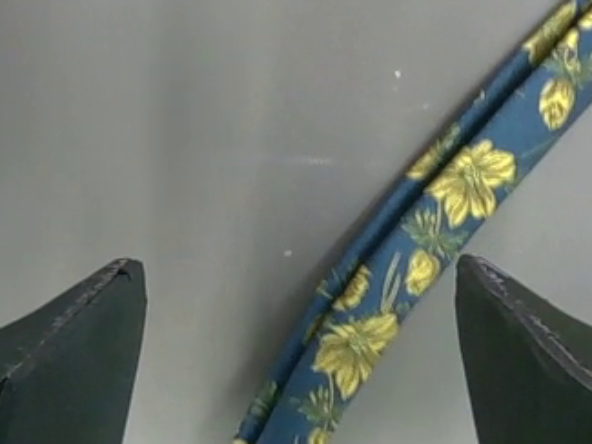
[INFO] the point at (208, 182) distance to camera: 0.293 m
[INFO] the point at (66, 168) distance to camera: 0.269 m
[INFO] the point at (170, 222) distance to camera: 0.291 m
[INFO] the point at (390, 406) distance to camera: 0.355 m
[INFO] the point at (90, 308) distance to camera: 0.113 m
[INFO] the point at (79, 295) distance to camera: 0.121 m
